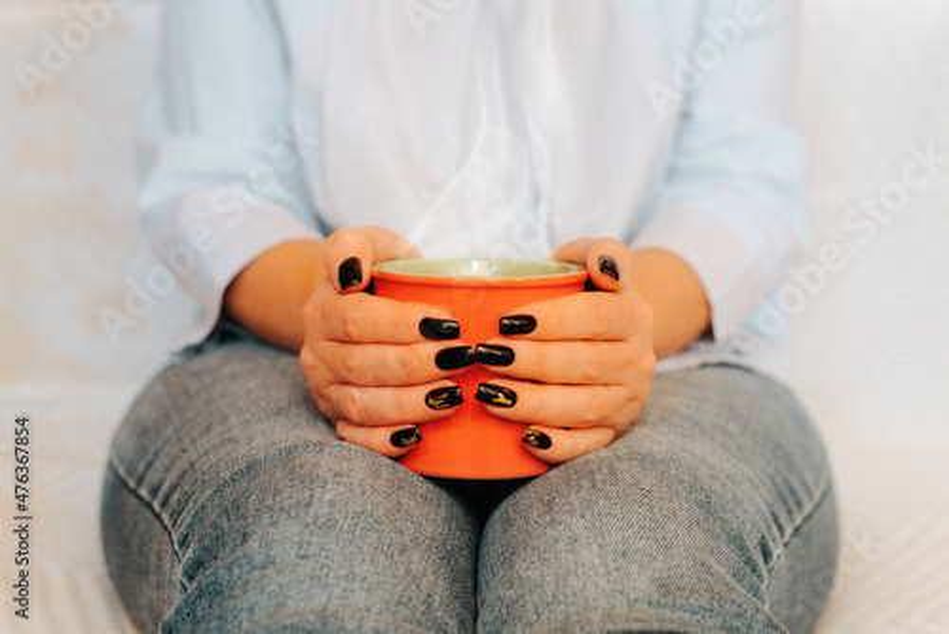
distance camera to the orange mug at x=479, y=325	601 millimetres.
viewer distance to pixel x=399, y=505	605 millimetres.
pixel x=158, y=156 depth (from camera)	869 millimetres.
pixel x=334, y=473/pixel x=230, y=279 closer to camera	Pixel x=334, y=473.
